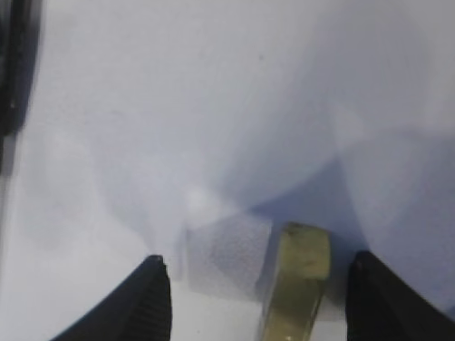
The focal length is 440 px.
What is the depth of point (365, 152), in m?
0.107
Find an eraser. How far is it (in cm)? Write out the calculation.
Pixel: (293, 300)
Opposite edges: (266, 296), (319, 308)
Size in the image = sqrt((319 - 266)^2 + (308 - 296)^2) = 54 px
Real size: about 1.3 cm
Distance from the camera = focal length * real size / size in the image = 440 * 1.3 / 54 = 10.6 cm
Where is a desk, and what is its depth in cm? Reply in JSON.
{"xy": [240, 82], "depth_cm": 10.6}
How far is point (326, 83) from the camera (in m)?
0.103
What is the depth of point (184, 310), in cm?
13.7
